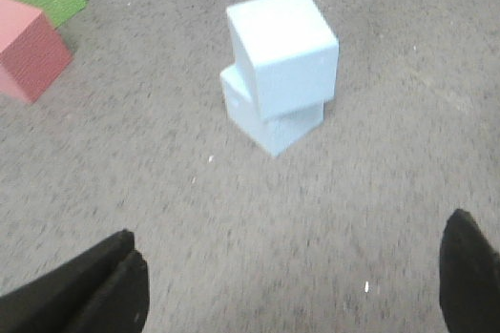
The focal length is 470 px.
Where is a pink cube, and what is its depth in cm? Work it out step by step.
Position in the image: (34, 55)
Edge pixels: (35, 8), (35, 99)
Apparent size = 99 - 8 = 91 px
Real size ~ 7.9 cm
Depth = focal length * real size / apparent size = 470 * 7.9 / 91 = 40.8 cm
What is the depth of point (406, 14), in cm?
48.9
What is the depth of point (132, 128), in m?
0.41
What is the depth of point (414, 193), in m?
0.38
